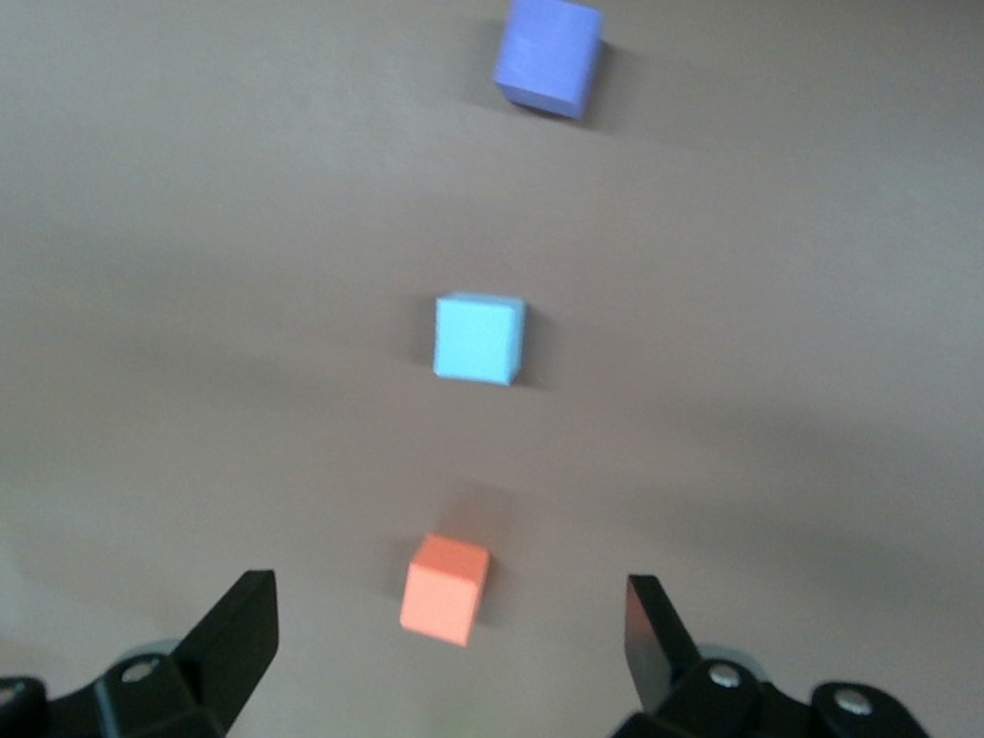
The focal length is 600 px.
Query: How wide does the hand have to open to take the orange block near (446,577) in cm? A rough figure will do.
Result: About 7 cm
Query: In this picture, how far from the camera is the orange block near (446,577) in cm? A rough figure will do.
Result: About 52 cm
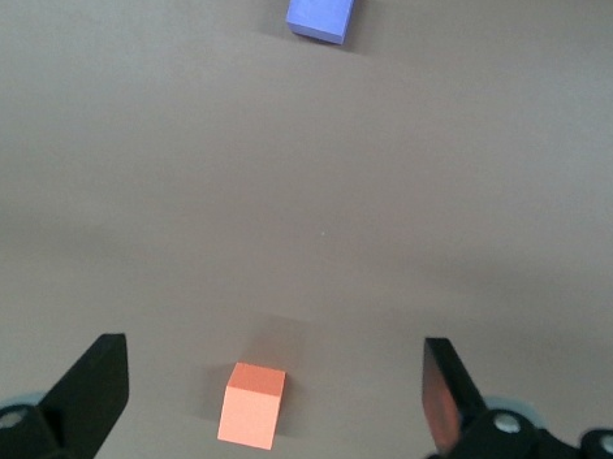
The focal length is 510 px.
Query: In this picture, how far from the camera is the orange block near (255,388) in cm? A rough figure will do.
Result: About 56 cm
